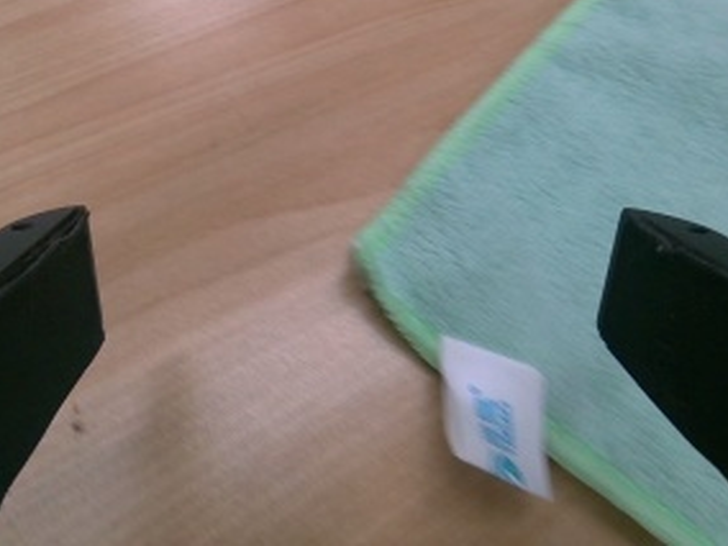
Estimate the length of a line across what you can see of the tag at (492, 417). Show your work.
True size ≈ 2.2 cm
Endpoints: (444, 420), (541, 415)
Size in pixels = √((541 - 444)² + (420 - 415)²) = 97 px
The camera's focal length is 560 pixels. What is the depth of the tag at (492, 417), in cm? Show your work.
Distance = focal length × true size / size in pixels = 560 × 2.2 / 97 = 12.7 cm
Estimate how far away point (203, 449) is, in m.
0.121
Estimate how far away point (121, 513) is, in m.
0.115
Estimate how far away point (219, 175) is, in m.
0.152
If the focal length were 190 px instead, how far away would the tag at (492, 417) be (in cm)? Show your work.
Distance = focal length × true size / size in pixels = 190 × 2.2 / 97 = 4.3 cm
